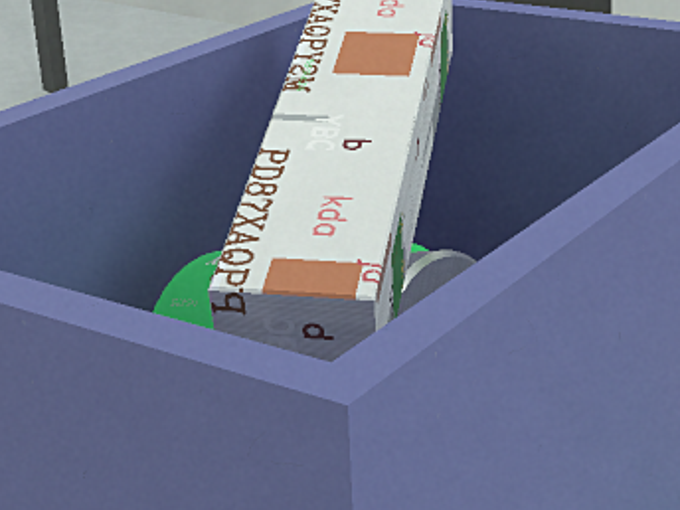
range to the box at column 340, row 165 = 40 cm.
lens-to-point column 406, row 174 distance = 40 cm.
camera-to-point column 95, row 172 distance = 46 cm.
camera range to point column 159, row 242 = 49 cm.
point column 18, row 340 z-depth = 30 cm.
